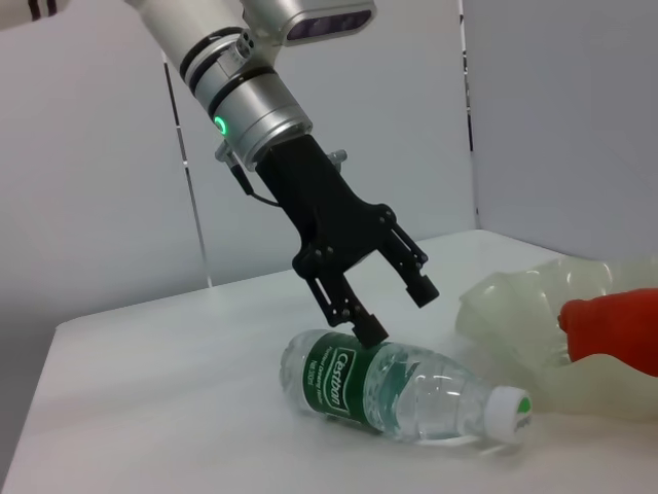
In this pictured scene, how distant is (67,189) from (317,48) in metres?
0.375

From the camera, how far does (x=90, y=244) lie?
82.8 centimetres

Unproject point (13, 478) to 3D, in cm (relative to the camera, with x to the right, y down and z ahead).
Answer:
(-23.0, 16.4, 44.8)

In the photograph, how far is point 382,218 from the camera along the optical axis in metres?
0.411

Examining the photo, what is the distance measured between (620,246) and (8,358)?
2.507ft

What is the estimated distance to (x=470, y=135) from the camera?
2.995 ft

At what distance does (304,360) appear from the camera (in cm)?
45.1

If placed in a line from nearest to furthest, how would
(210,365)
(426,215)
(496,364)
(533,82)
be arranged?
1. (496,364)
2. (210,365)
3. (533,82)
4. (426,215)

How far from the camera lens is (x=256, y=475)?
0.409 m

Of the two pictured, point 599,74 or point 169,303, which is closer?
point 599,74

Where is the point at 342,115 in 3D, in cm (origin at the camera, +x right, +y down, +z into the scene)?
(1.0, -18.5, 86.9)

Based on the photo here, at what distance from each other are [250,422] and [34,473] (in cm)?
15.6

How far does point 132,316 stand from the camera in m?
0.778

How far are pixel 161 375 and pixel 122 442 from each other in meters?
0.115

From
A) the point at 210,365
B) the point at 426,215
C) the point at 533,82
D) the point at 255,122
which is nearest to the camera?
the point at 255,122

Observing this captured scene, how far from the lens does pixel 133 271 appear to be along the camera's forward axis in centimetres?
85.0

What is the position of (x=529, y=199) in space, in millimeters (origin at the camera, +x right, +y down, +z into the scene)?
(252, -64, 811)

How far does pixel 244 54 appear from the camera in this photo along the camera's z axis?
16.00 inches

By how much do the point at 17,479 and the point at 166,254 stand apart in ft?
1.441

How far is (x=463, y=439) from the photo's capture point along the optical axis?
16.37 inches

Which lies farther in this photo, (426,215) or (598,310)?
(426,215)

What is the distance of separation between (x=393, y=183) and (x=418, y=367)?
20.85 inches

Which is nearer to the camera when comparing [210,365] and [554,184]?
[210,365]
